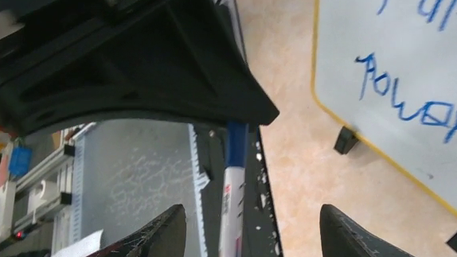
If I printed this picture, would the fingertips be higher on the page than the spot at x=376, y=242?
Yes

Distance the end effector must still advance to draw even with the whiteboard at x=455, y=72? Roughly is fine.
Around 12cm

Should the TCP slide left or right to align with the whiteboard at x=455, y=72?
Right

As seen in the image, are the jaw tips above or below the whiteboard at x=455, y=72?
Below

